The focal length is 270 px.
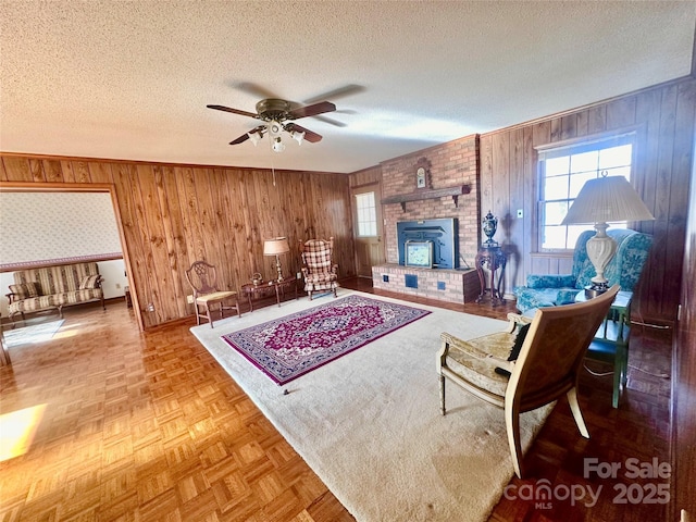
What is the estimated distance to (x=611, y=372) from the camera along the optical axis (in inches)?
81.1

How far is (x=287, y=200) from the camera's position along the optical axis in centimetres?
529

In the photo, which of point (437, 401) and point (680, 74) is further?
point (680, 74)

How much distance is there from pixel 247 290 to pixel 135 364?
1.64 metres

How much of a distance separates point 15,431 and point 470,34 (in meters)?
4.03

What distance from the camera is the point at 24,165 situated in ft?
10.4

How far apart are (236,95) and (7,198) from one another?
6.48 m

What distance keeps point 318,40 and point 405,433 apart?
236cm

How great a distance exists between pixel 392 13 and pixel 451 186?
3077 mm

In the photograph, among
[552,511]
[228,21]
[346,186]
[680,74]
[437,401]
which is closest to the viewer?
[552,511]

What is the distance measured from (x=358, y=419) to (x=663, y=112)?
3842mm

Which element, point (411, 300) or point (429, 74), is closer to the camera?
point (429, 74)

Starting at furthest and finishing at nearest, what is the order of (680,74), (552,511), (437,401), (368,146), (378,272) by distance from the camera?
(378,272), (368,146), (680,74), (437,401), (552,511)

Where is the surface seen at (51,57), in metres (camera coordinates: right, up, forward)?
(-1.66, 1.14, 1.54)

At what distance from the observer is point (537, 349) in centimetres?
118

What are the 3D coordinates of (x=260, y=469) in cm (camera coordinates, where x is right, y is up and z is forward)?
(-47, -112, 148)

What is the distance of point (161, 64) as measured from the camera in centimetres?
171

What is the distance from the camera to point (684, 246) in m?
2.54

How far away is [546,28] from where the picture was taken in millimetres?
1662

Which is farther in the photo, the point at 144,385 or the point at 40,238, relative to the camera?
the point at 40,238

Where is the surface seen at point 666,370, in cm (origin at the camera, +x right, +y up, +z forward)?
(234, -80, 202)

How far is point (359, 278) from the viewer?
6195mm

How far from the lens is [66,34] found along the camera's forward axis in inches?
54.6
